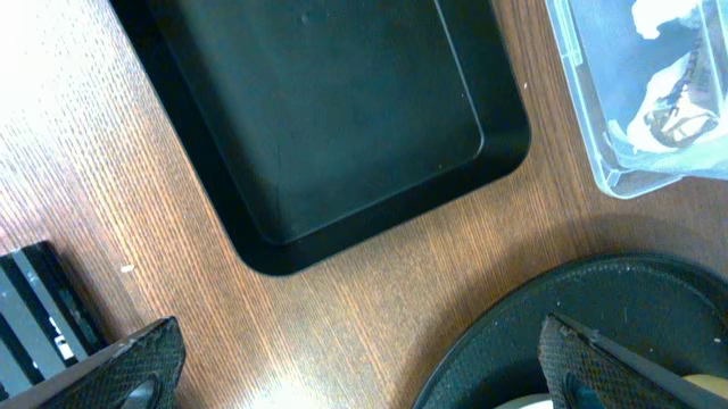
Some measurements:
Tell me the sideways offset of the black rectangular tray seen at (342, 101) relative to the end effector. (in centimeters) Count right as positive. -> -1.5
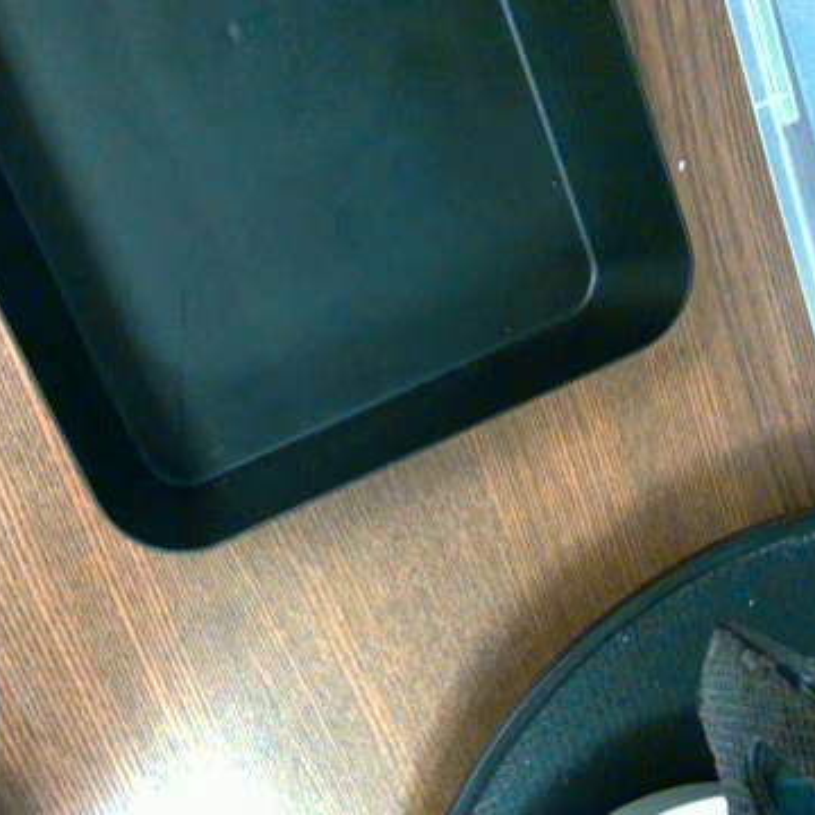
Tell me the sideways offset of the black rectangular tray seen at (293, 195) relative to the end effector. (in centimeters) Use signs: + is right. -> -2.0
